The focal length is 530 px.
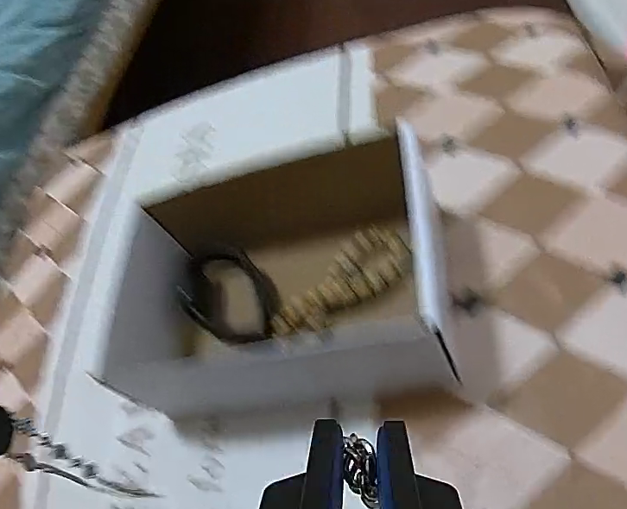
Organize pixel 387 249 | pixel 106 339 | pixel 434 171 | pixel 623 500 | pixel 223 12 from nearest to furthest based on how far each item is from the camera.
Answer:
1. pixel 623 500
2. pixel 106 339
3. pixel 387 249
4. pixel 434 171
5. pixel 223 12

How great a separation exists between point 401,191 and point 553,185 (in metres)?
0.093

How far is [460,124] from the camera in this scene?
1.153 ft

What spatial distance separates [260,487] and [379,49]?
1.172 feet

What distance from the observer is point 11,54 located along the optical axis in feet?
1.994

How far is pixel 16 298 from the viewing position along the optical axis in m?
0.451

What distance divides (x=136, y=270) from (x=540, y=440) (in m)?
0.241

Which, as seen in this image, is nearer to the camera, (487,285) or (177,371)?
(177,371)

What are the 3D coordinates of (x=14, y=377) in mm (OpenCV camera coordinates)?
(-257, 98, 395)

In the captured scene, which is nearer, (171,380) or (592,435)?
(592,435)

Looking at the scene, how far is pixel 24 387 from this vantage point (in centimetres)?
38.2

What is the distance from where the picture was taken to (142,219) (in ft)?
1.062

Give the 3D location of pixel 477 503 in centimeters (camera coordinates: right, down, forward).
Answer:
(7.4, 11.4, 21.8)

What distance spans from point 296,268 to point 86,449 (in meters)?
0.190

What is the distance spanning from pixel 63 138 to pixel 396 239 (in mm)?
562

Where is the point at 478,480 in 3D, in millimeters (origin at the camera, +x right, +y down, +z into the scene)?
(76, 105, 224)

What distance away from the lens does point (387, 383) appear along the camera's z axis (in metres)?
0.254

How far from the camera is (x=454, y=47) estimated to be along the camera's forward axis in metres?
0.401

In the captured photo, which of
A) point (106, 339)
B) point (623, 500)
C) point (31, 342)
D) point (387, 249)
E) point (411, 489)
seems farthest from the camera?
point (31, 342)

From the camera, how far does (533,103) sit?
33.8 centimetres

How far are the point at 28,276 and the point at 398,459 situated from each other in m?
0.467

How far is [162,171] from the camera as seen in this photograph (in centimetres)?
45.6
